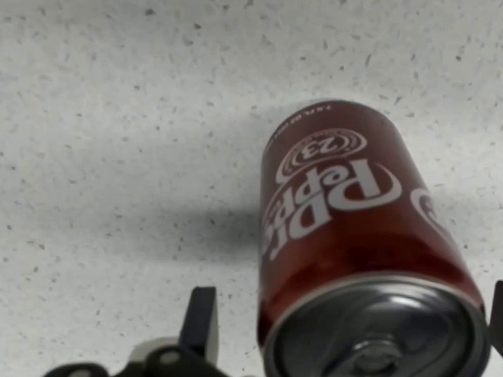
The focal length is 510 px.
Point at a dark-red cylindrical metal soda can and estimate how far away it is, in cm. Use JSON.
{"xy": [374, 328], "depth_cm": 12.0}
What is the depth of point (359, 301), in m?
0.116
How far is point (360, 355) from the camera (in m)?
0.124
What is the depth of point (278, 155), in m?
0.174
